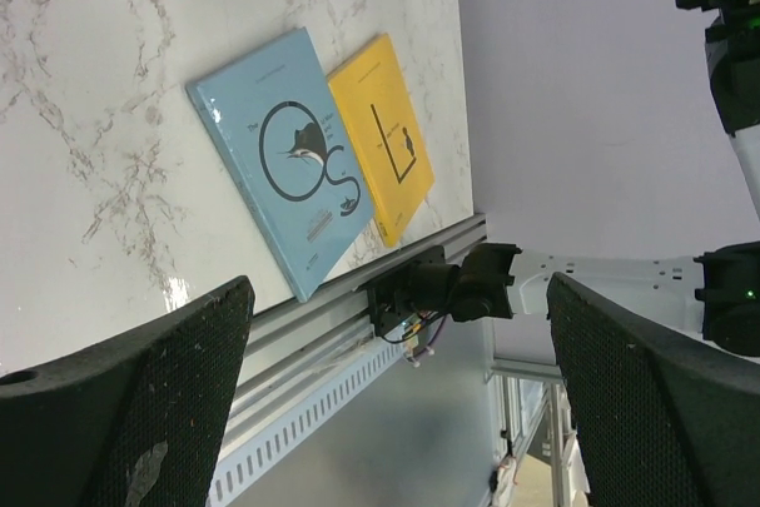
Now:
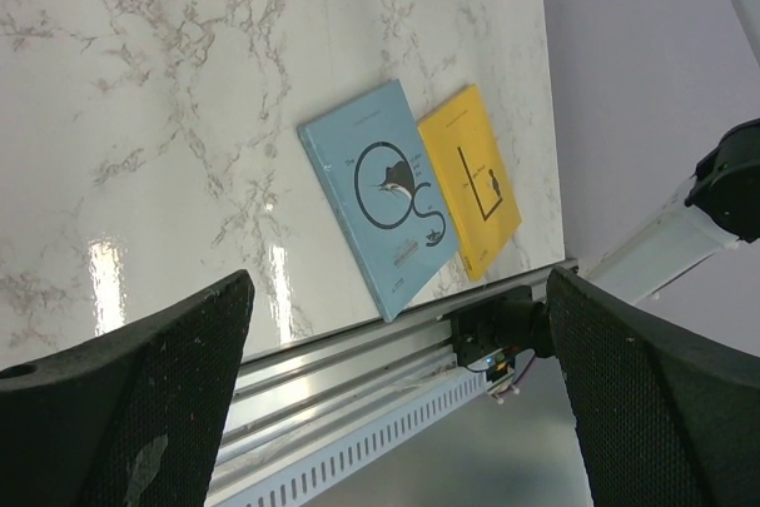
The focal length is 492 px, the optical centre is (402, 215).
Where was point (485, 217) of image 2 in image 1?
[399, 179]
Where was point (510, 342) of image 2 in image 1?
[426, 307]
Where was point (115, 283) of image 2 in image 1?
out of view
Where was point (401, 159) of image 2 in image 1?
[311, 121]
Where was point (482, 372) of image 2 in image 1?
[400, 342]
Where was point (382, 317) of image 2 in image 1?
[295, 297]
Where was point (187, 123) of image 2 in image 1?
[32, 82]
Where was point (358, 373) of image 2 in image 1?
[273, 361]
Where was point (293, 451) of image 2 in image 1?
hidden
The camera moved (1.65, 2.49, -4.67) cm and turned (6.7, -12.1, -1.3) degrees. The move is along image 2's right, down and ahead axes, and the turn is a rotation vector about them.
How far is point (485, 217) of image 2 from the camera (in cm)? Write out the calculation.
In image 1: (399, 179)
Lens distortion: small
With the camera's turn undone = (399, 179) rotated by (-6.7, 12.1, 1.3) degrees = (505, 238)
Disparity in y = 238 - 217 = 21 px
Pixels from centre = 238 - 215 = 23 px
Depth = (focal length * move down - pixels from centre * move ahead) / disparity = (492 * 2.49 - 23 * (-4.67)) / 21 = (1225.08 - (-107.41)) / 21 = 1332.49 / 21 = 63.5 cm
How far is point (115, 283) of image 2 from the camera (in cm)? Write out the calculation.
In image 1: out of view, so can't triangulate
Depth by eye: about 32.6 cm
